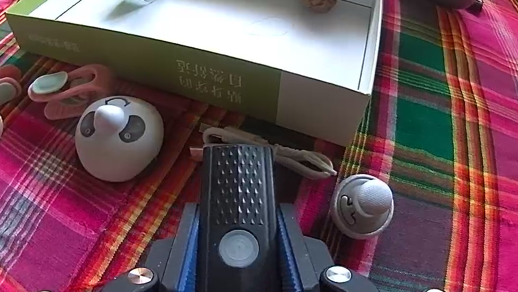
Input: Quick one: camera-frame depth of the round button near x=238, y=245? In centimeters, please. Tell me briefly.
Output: 10.3cm.
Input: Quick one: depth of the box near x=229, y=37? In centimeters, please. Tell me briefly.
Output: 20.6cm.
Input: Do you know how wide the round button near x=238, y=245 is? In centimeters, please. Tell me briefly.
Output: Roughly 1.3cm.
